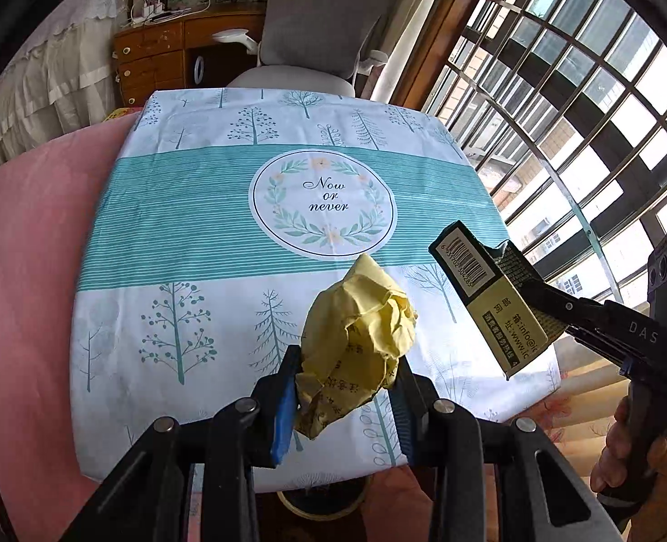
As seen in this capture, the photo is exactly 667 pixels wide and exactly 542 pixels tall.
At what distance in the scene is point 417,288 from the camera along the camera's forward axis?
328 mm

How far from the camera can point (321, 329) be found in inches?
3.87

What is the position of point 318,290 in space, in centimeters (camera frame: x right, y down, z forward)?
(-1.6, 2.0, 29.7)

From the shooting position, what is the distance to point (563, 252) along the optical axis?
1.900 feet

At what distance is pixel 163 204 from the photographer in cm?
30.2

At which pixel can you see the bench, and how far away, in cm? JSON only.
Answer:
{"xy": [129, 248], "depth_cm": 26.4}

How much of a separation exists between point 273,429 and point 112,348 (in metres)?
0.256

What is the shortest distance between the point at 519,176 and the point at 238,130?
221.0cm

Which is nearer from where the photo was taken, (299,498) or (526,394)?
(526,394)

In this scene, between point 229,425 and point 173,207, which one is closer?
point 229,425

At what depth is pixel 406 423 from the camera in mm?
75

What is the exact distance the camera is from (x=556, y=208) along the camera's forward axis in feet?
1.946

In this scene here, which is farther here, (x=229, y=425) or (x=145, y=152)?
(x=145, y=152)

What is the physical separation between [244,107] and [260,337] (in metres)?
0.419

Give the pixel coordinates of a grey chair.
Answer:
(313, 27)

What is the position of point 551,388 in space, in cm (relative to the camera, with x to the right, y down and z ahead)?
(33.5, 17.6, 30.2)

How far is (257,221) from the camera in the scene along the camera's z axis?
32.2 centimetres

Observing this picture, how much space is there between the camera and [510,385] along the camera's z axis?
11.43 inches

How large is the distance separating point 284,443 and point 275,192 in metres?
0.323

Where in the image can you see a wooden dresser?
(156, 54)

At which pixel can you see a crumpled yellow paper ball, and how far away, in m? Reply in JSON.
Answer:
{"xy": [356, 335], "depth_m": 0.089}
